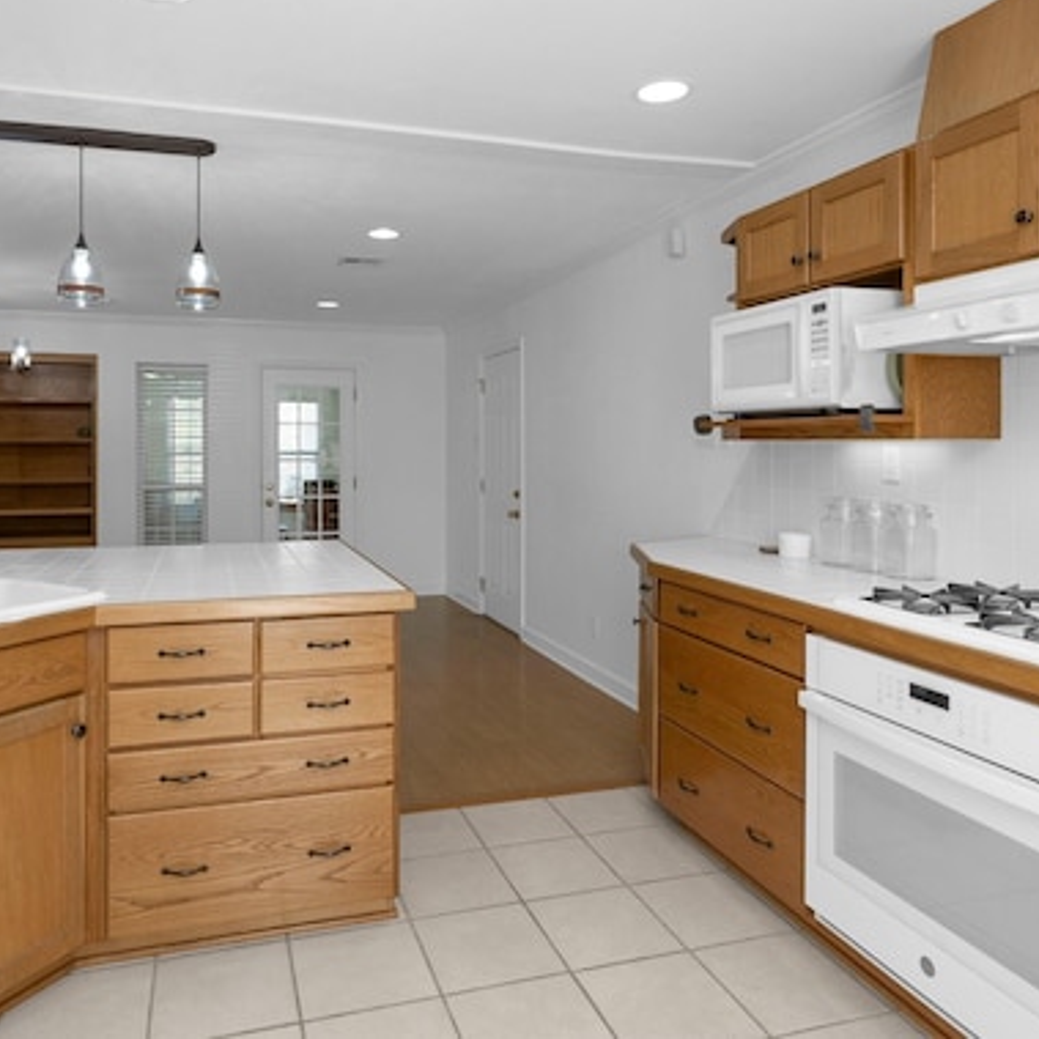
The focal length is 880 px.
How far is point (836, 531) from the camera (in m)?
2.949
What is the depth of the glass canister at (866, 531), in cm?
284.0
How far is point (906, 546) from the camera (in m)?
2.695
